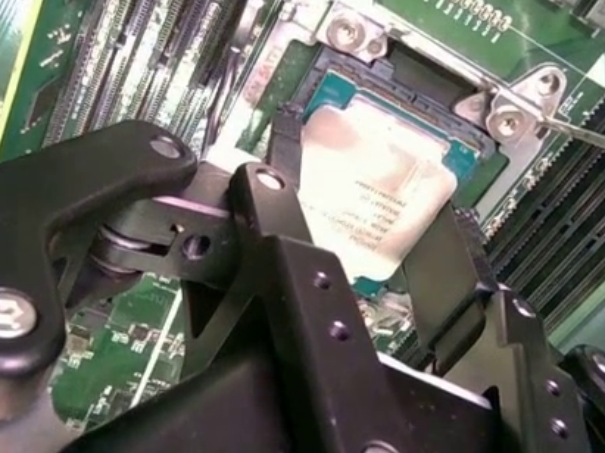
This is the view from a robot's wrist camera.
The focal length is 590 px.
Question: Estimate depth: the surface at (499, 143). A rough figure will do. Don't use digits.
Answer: one hundred fifty millimetres

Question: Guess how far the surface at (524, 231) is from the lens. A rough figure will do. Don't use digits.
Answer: one hundred sixty-five millimetres

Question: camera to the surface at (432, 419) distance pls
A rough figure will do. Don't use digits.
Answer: eighty-one millimetres

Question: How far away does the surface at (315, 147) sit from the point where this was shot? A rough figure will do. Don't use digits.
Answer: one hundred forty-three millimetres

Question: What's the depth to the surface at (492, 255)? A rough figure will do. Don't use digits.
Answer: one hundred sixty-nine millimetres

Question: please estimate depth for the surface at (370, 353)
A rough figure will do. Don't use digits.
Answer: seventy-six millimetres

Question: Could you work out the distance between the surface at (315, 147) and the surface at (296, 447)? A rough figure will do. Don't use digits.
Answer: eighty-nine millimetres

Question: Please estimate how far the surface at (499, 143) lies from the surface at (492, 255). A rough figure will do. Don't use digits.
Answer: thirty-six millimetres

